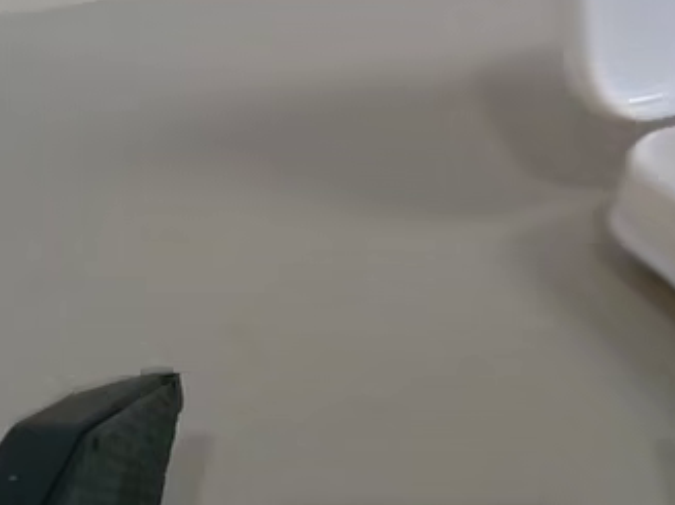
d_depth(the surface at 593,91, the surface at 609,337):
2.9 cm.
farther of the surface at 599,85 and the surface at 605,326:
The surface at 599,85.
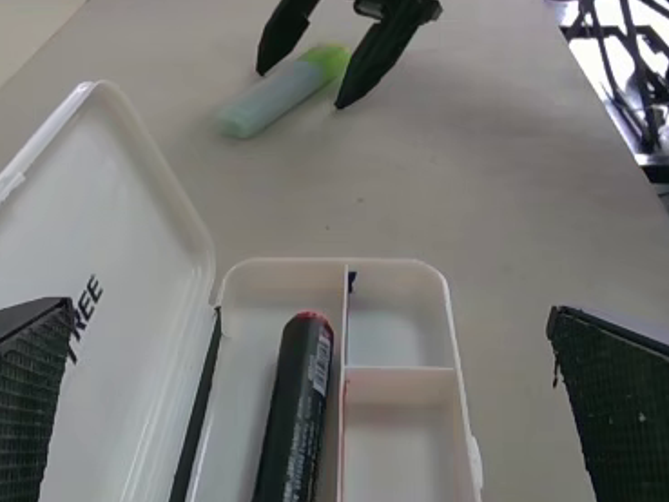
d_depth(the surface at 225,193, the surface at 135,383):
15.1 cm.
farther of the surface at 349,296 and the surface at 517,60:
The surface at 517,60.
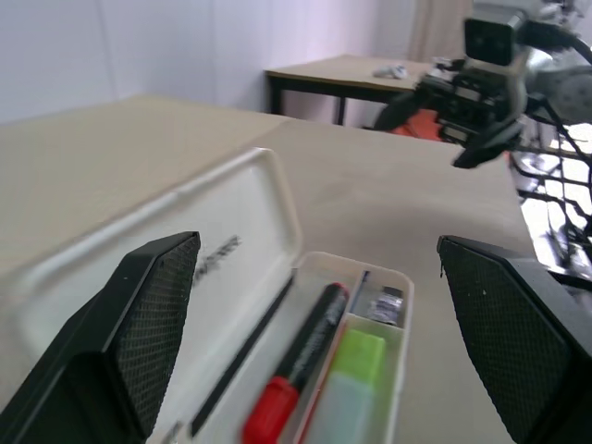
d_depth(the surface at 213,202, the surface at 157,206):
3.5 cm.
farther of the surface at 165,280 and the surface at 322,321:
The surface at 322,321.
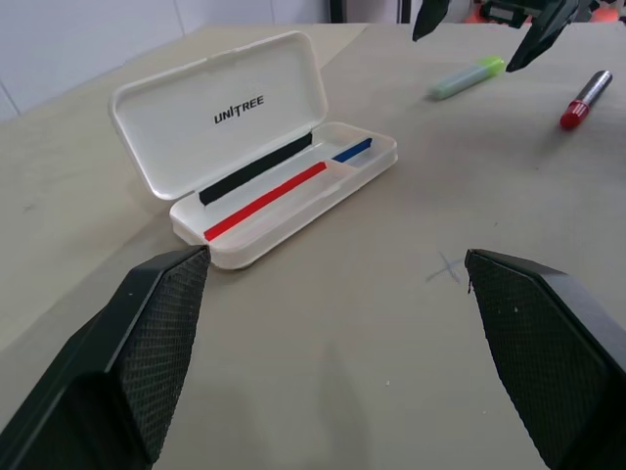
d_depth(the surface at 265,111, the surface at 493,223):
6.3 cm.
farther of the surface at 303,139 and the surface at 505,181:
The surface at 303,139.
